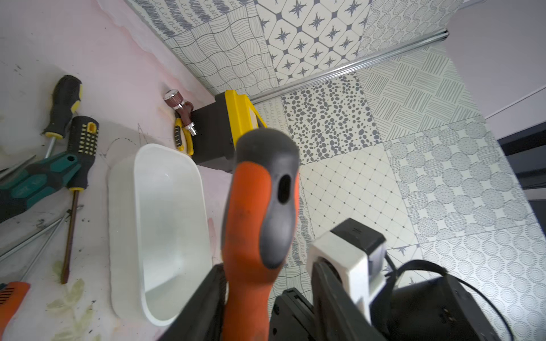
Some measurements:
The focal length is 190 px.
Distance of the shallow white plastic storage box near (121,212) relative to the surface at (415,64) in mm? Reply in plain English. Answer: Going straight from the surface at (415,64) to the shallow white plastic storage box near (121,212) covers 1038 millimetres.
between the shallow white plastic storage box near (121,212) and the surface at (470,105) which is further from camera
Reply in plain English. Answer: Out of the shallow white plastic storage box near (121,212) and the surface at (470,105), the one further from the camera is the surface at (470,105).
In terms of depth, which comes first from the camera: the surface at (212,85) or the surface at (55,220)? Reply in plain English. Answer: In the comparison between the surface at (212,85) and the surface at (55,220), the closer to the camera is the surface at (55,220).
